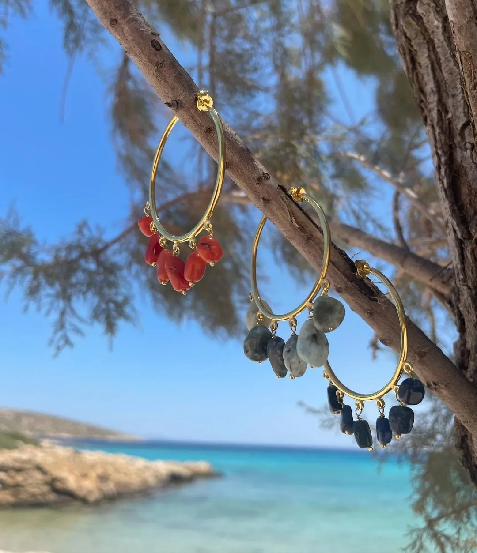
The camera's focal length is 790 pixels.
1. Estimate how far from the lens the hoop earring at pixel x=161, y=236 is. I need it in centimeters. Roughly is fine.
About 23 cm.
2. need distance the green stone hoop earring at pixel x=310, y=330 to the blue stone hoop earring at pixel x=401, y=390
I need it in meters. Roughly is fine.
My estimate is 0.03 m.
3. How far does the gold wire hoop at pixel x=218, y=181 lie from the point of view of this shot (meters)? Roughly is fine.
0.21 m or so.
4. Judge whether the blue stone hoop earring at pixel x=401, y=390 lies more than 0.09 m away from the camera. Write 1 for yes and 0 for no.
1
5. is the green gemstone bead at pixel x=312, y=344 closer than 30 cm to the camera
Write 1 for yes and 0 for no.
1
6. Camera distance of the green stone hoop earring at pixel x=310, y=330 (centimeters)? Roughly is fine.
21 cm or so.
